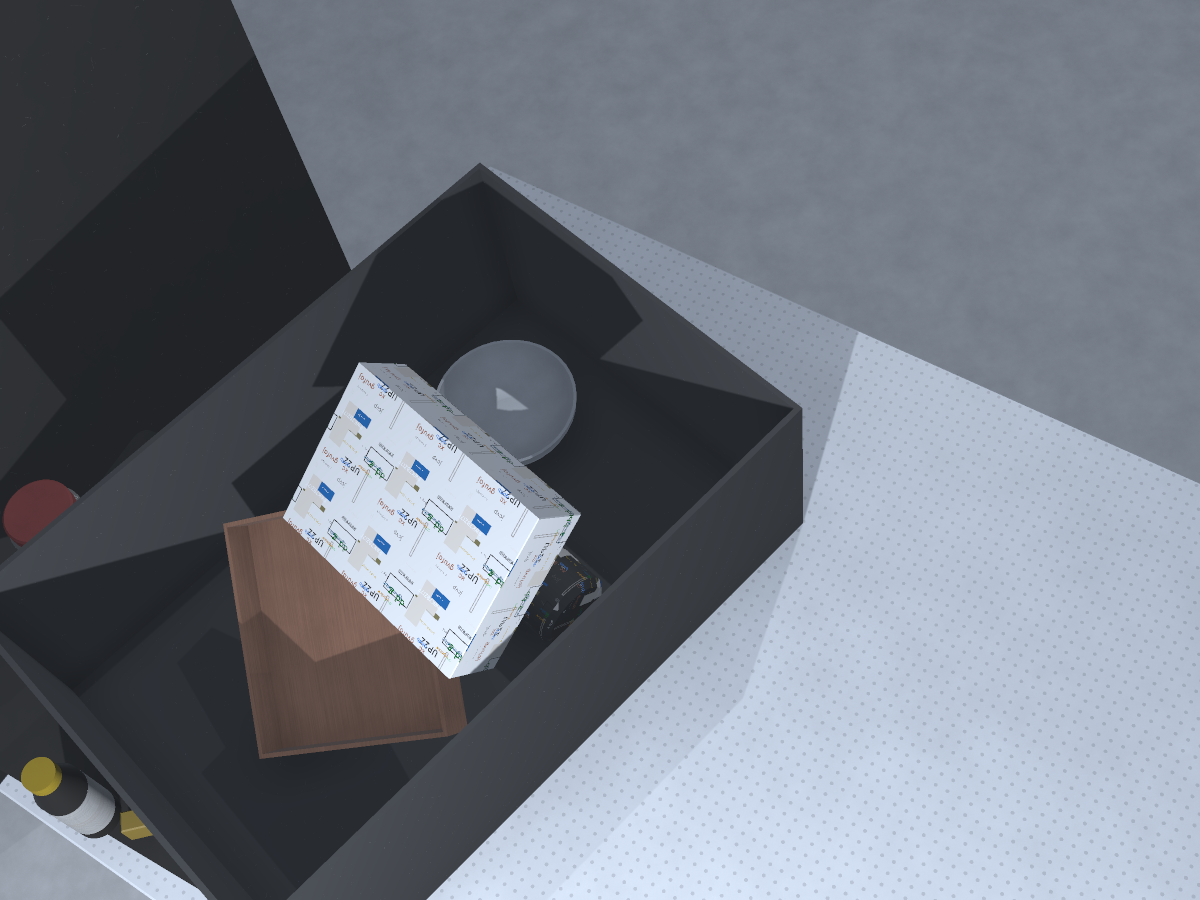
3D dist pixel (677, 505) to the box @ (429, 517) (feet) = 1.1
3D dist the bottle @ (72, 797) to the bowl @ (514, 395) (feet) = 1.8
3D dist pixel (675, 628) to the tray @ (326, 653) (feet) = 1.0
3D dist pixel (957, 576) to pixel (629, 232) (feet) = 1.7
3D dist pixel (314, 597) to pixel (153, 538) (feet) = 0.5
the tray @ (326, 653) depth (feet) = 4.6
